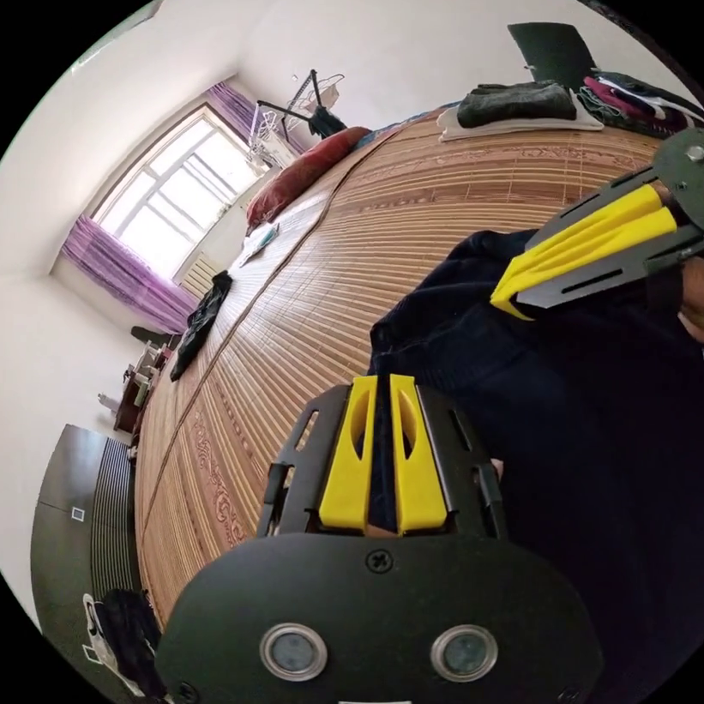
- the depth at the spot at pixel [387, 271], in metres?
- 0.371 metres.
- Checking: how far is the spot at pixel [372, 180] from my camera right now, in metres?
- 0.589 metres.
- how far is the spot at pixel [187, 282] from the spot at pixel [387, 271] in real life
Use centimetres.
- 547.6 centimetres.
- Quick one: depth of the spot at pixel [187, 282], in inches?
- 171.6 inches.
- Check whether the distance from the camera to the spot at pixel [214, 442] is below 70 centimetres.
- Yes.
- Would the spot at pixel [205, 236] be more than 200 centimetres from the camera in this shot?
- Yes.
